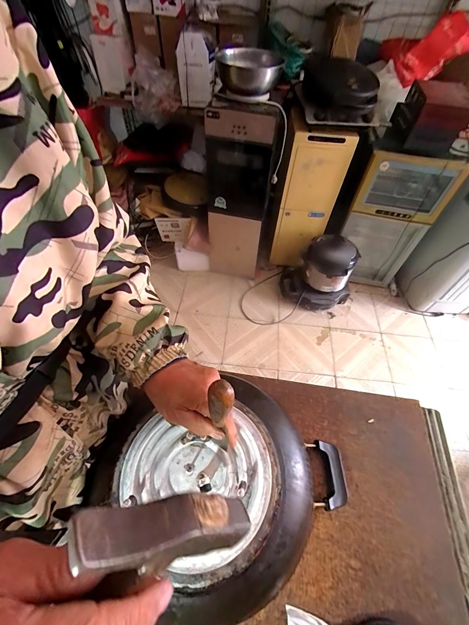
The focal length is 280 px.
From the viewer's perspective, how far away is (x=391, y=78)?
118.3 cm

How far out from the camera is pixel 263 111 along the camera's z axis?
3.457ft

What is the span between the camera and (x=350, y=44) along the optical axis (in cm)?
125.1

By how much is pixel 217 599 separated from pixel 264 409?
0.744 feet

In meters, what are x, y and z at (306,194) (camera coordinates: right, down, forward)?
(0.374, -0.612, 1.450)

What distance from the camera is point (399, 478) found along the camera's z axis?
19.92 inches

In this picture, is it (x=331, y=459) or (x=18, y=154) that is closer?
(x=18, y=154)

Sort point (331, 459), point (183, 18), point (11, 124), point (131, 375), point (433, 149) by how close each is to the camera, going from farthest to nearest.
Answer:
point (183, 18) > point (433, 149) > point (331, 459) > point (131, 375) > point (11, 124)

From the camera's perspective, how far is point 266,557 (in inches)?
13.46

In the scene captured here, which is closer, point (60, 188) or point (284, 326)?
point (60, 188)

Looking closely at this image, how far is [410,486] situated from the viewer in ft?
1.64

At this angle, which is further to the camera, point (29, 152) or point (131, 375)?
point (131, 375)

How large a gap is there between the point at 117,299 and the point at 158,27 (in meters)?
1.84

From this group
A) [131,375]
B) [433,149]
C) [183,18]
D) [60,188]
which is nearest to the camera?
[60,188]

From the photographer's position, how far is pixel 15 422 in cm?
31.1

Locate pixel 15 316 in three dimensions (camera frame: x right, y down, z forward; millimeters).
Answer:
(-170, 3, 217)

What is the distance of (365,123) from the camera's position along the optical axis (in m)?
1.11

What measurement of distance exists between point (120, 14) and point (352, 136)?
1.38 m

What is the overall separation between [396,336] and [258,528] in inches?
63.13

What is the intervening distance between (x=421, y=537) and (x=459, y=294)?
1.56m

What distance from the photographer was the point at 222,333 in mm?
1685

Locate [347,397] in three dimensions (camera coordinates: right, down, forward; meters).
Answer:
(0.237, 0.177, 0.583)
